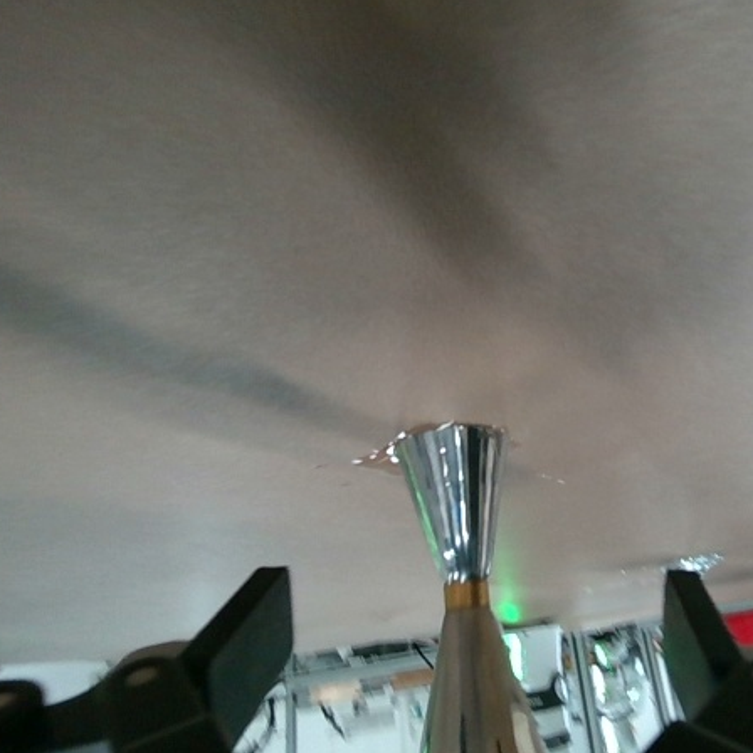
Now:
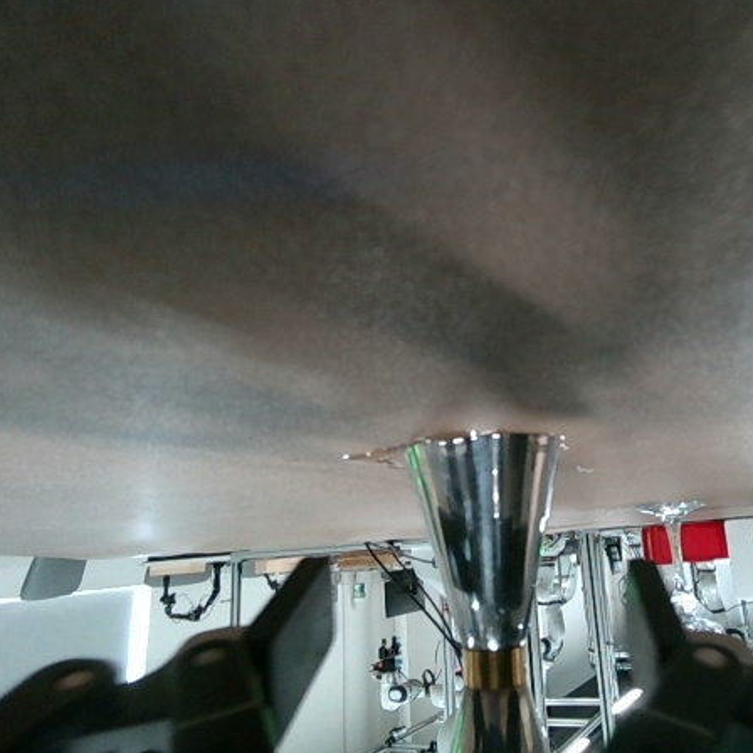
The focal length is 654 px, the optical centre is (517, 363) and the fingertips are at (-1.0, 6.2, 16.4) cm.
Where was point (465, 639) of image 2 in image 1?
[444, 579]
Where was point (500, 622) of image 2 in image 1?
[466, 561]
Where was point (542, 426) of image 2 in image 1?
[506, 420]
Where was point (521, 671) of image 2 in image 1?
[486, 595]
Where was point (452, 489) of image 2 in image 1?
[427, 468]
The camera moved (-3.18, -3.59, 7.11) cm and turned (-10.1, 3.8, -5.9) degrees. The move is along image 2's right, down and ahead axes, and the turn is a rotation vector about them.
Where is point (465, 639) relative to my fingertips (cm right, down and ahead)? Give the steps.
Same point in image 1: (444, 579)
Lens distortion: small
Without the rotation = (444, 579) rotated by (10.1, -3.8, 5.9) degrees = (388, 448)
Disparity in y = 448 - 639 = -191 px
Pixels from centre = 448 - 363 = 85 px
Depth = (focal length × move down - pixels from centre × move ahead) / disparity = (654 × (-3.59) - 85 × 7.11) / (-191) = (-2347.86 - 604.35) / (-191) = -2952.21 / (-191) = 15.5 cm
Right of the camera = (x - centre x) × depth / focal length = (465 - 517) × 15.5 / 654 = -1.2 cm
Down from the camera = (y - centre y) × depth / focal length = (639 - 363) × 15.5 / 654 = 6.5 cm
Offset = (right, down, depth) - fingertips = (-1.2, 6.5, 15.5) - (-1.0, 6.2, 16.4) = (-0.2, 0.3, -0.9) cm
Between the fingers? yes
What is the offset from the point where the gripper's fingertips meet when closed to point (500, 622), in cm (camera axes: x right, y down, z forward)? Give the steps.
Same point in image 1: (466, 561)
Lens distortion: small
Without the rotation = (466, 561) rotated by (10.1, -3.8, 5.9) degrees = (411, 433)
Disparity in y = 433 - 622 = -189 px
Pixels from centre = 433 - 363 = 70 px
Depth = (focal length × move down - pixels from centre × move ahead) / disparity = (654 × (-3.59) - 70 × 7.11) / (-189) = (-2347.86 - 497.7) / (-189) = -2845.56 / (-189) = 15.1 cm
Right of the camera = (x - centre x) × depth / focal length = (500 - 517) × 15.1 / 654 = -0.4 cm
Down from the camera = (y - centre y) × depth / focal length = (622 - 363) × 15.1 / 654 = 6.0 cm
Offset = (right, down, depth) - fingertips = (-0.4, 6.0, 15.1) - (-1.0, 6.2, 16.4) = (0.6, -0.2, -1.3) cm
Between the fingers? yes
